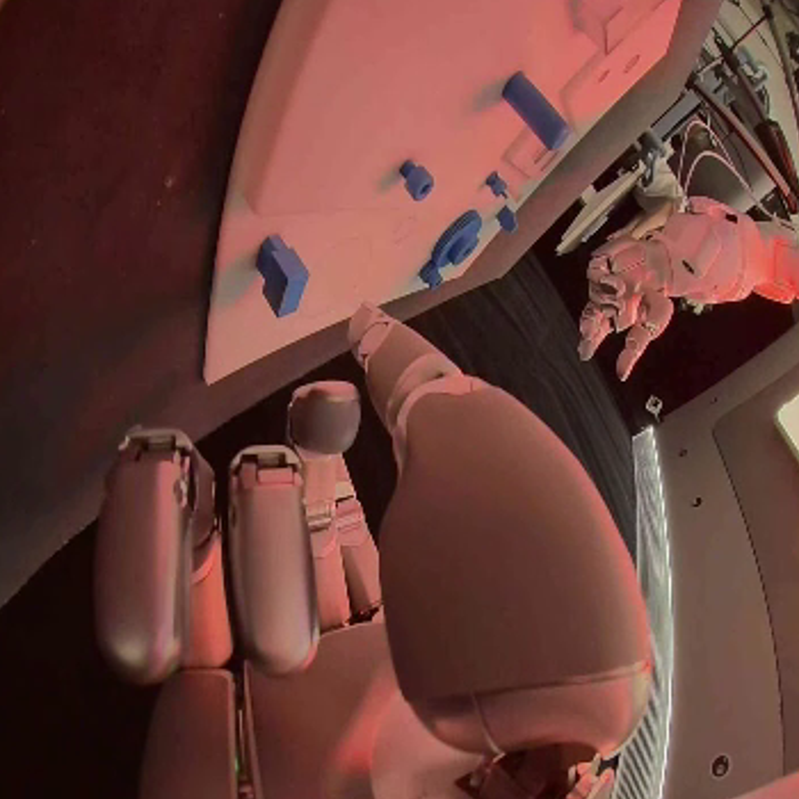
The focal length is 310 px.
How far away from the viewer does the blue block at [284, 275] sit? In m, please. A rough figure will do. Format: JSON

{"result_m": 0.12}

